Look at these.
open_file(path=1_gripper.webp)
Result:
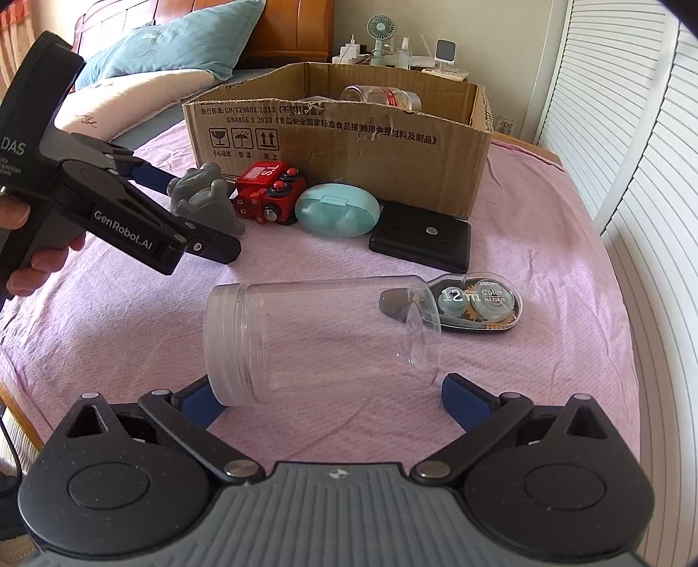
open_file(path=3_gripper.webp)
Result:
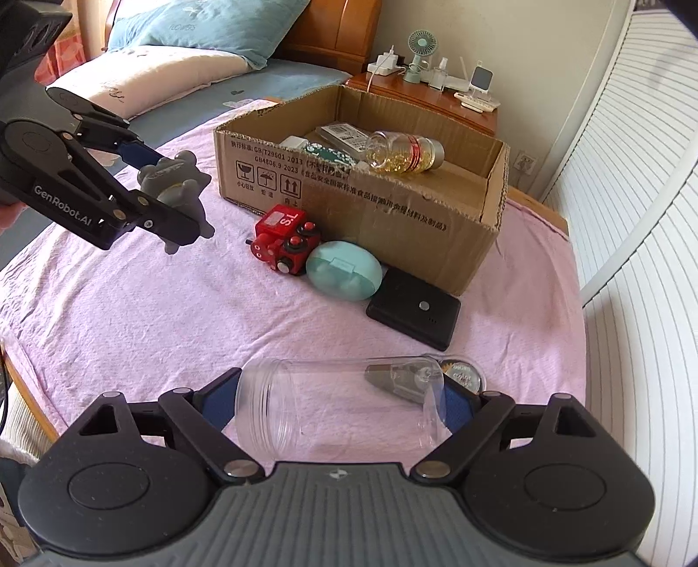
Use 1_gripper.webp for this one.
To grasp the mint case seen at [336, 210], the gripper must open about 5.8 cm.
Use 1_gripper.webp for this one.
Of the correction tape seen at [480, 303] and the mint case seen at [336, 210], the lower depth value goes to the correction tape.
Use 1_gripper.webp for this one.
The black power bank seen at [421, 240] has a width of 6.7 cm.
